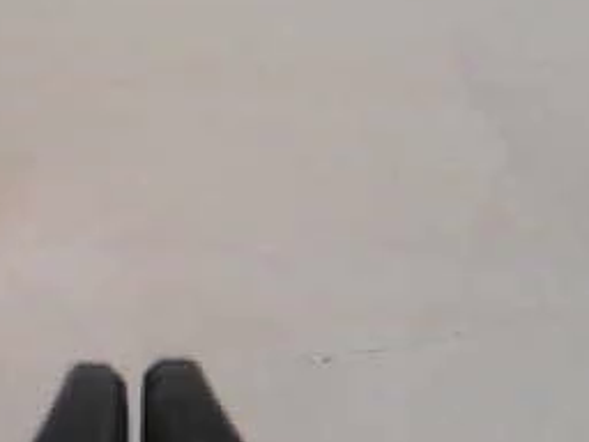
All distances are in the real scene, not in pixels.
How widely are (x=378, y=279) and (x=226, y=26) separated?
16.4 cm

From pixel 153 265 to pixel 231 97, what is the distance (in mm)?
101

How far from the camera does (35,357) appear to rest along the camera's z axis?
0.344m

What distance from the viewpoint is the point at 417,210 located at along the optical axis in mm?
403

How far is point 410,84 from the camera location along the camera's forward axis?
46.2 cm

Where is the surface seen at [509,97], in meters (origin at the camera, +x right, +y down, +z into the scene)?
(0.083, -0.049, 0.457)

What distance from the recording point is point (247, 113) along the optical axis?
0.442m

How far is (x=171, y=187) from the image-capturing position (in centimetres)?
40.7

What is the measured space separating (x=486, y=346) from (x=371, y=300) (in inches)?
1.46

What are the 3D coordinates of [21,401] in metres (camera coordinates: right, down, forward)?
(-0.080, 0.053, 0.331)

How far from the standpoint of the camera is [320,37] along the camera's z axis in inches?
19.17

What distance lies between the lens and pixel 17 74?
0.457 m

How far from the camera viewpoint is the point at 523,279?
1.245ft

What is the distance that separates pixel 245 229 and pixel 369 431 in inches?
3.58

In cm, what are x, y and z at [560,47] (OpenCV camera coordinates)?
(10.9, -7.2, 48.6)

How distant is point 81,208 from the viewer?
39.6cm

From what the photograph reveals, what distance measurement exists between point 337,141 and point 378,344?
0.102 metres
